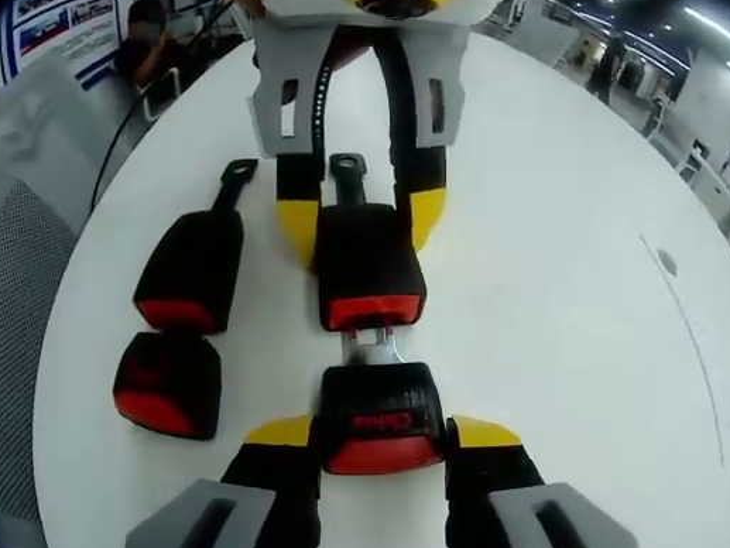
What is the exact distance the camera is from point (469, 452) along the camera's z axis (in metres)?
0.07

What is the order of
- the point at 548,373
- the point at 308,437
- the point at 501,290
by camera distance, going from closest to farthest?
1. the point at 308,437
2. the point at 548,373
3. the point at 501,290

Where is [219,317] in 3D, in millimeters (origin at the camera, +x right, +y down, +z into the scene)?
(-72, 20, 134)

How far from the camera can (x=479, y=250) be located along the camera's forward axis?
200mm

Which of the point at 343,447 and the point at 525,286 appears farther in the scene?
the point at 525,286

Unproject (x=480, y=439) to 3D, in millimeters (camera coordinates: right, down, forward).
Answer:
(38, 54, 81)

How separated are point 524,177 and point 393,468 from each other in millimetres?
274

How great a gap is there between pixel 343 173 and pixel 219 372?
155mm

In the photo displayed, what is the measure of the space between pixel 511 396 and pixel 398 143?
0.477ft

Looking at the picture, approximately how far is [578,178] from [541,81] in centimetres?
45.5

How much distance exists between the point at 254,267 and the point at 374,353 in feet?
0.31

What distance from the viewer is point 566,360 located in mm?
154

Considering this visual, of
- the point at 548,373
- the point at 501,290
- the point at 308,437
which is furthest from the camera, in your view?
the point at 501,290

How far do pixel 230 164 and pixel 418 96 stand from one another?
0.17 meters

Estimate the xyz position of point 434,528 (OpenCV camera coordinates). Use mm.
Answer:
(31, 116, 97)

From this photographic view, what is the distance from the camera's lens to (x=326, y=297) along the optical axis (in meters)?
0.14

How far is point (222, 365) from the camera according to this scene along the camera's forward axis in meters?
0.14

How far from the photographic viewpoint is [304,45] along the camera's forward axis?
0.306 feet

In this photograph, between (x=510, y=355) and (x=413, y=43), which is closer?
(x=413, y=43)

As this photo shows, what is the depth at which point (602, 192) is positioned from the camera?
0.26 metres

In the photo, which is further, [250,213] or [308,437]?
[250,213]

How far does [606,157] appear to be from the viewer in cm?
32.2

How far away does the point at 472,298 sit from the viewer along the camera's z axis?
17.7 cm
